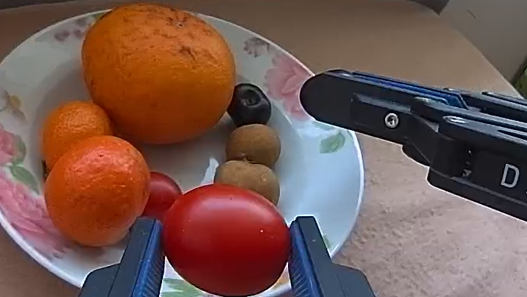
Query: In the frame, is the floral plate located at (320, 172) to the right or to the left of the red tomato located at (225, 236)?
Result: right
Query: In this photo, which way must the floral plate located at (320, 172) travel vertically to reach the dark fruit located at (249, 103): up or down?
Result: up
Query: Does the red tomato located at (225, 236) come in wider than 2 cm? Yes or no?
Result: yes
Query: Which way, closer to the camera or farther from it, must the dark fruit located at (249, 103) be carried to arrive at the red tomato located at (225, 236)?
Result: closer
